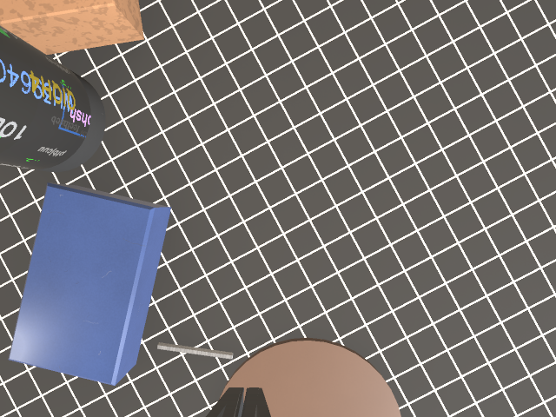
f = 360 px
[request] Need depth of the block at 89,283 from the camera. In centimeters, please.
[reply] 16.7
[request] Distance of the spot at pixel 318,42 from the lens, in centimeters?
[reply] 19.0
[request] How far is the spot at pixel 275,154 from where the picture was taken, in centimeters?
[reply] 19.1
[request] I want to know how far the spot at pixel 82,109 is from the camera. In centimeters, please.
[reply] 17.2
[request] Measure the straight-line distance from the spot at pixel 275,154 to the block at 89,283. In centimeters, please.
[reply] 11.1
